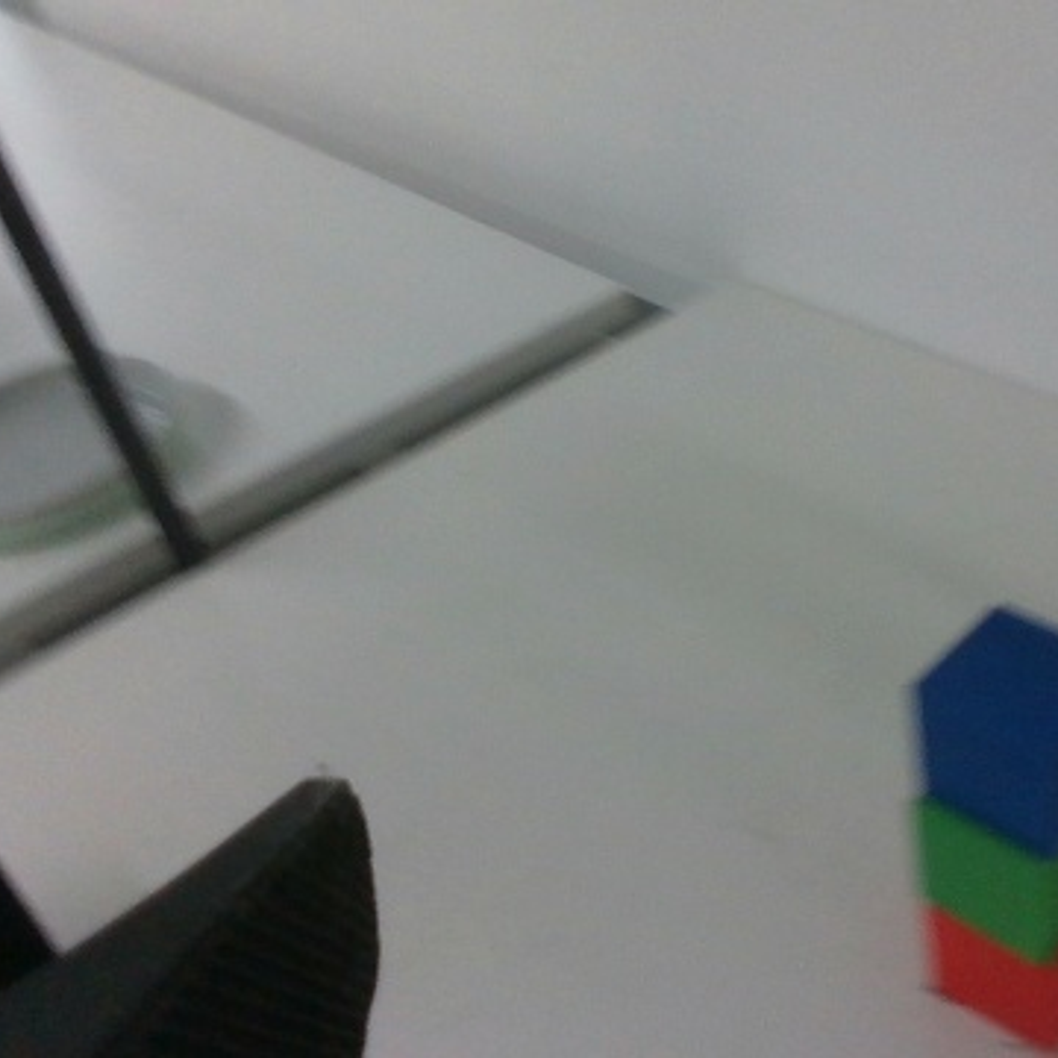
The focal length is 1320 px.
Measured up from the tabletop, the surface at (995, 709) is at 0.151 m.
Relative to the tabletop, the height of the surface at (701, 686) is 0.000 m.
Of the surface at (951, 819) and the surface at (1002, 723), the surface at (951, 819) is lower.
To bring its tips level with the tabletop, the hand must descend 0.349 m.
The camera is 0.447 m above the tabletop.
